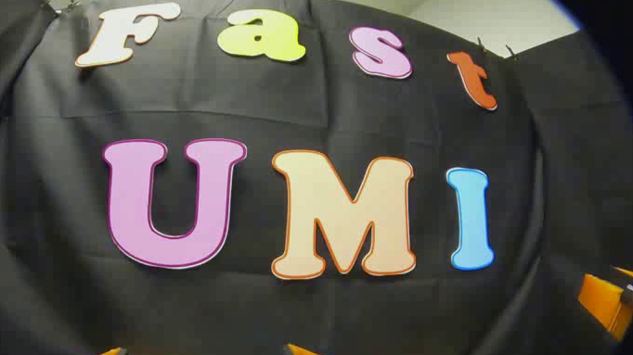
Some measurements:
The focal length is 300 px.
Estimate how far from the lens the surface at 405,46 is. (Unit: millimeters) ~888 mm
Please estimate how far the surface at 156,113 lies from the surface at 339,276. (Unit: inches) ~22.6 in
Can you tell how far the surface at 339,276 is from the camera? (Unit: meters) ~0.582 m
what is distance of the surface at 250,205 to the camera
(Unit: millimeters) ~577 mm
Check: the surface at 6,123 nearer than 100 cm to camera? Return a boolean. true
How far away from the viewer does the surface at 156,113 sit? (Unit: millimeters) ~597 mm
